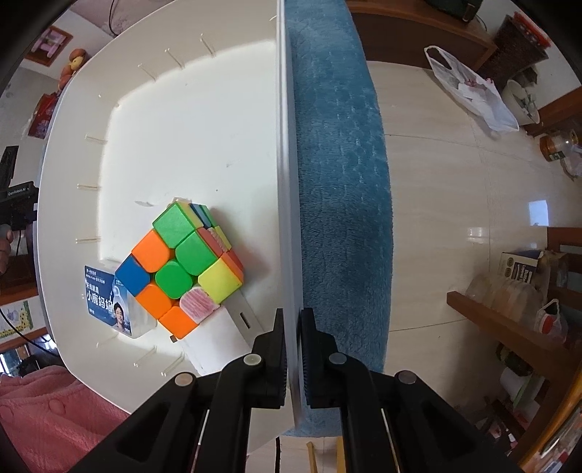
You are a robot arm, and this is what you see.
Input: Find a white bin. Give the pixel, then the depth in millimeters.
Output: 284,181, 69 mm
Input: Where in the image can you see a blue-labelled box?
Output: 105,294
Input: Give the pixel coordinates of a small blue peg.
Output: I don't see the small blue peg anywhere in the frame.
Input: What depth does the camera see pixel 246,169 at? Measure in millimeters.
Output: About 154 mm from the camera.
